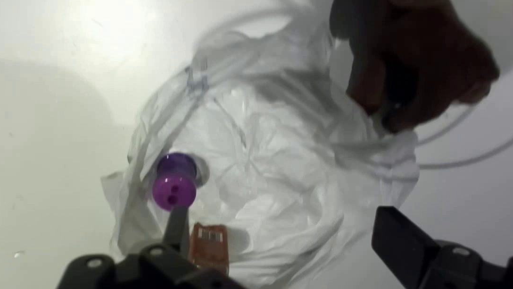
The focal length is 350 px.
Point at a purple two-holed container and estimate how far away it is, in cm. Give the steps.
Location: (175, 190)
Edge pixels: (155, 181), (195, 182)
Span in pixels = √((195 - 155)² + (182 - 181)²) = 40 px
True span ≈ 4.0 cm
Distance = focal length × true span / span in pixels = 350 × 4.0 / 40 = 35.0 cm
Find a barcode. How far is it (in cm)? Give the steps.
Location: (210, 235)
Edge pixels: (198, 233), (223, 238)
Span in pixels = √((223 - 198)² + (238 - 233)²) = 25 px
True span ≈ 3.1 cm
Distance = focal length × true span / span in pixels = 350 × 3.1 / 25 = 43.4 cm
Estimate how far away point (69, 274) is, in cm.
10.3
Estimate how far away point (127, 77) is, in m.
0.362
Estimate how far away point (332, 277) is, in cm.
49.1
